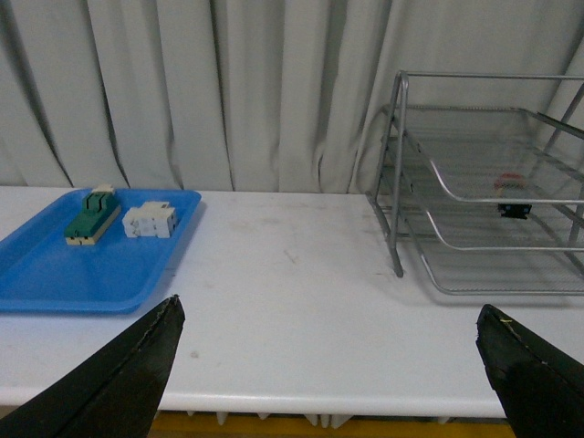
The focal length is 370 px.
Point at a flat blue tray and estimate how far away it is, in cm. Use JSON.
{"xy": [82, 255], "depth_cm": 56.3}
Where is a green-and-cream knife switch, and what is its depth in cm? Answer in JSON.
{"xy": [92, 216], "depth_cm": 61.2}
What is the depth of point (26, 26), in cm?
58.5
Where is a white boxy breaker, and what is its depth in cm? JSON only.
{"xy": [150, 221], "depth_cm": 59.5}
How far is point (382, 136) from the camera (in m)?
0.687
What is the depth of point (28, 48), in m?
0.603
